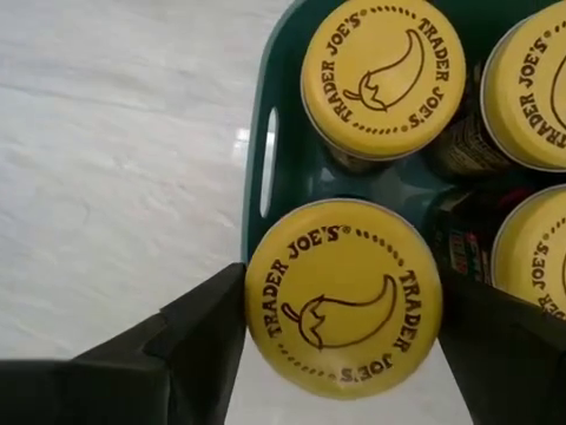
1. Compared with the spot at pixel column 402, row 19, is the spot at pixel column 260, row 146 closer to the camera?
no
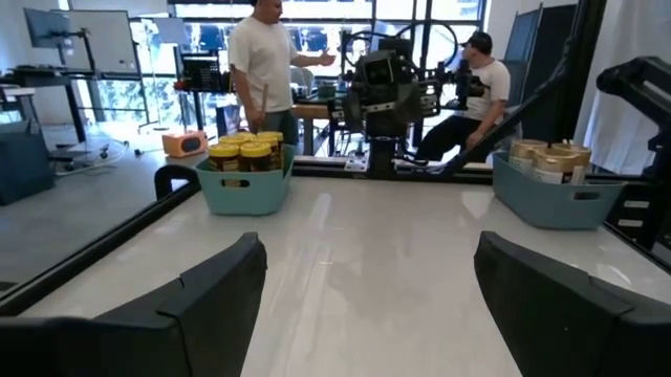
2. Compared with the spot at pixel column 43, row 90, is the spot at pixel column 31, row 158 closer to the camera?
yes
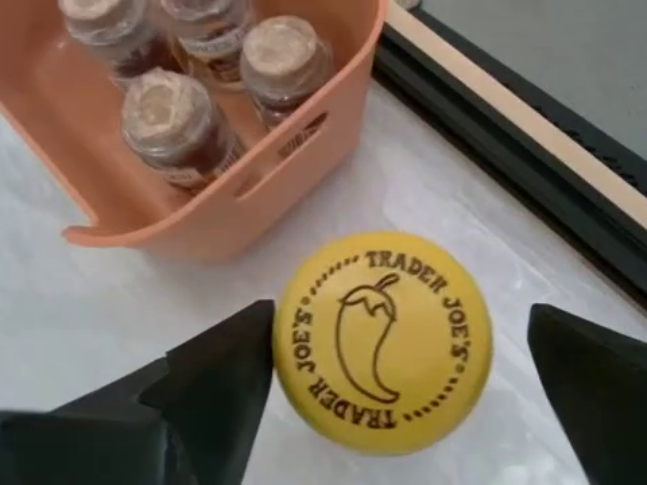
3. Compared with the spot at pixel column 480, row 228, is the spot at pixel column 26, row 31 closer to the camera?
no
